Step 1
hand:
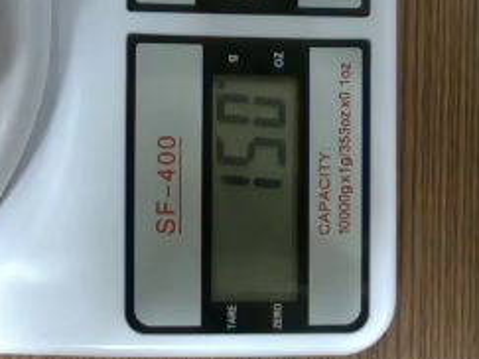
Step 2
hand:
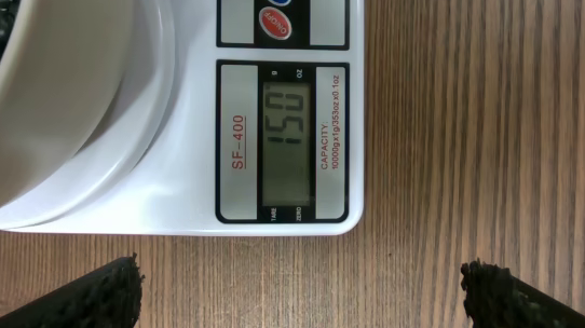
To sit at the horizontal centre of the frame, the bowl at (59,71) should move right.
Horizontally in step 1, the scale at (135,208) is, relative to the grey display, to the left.
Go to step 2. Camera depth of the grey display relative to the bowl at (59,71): farther.
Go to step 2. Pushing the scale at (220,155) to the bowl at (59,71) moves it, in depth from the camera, closer
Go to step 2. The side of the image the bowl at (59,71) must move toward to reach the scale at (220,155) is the right.
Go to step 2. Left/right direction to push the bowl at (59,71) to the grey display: right.
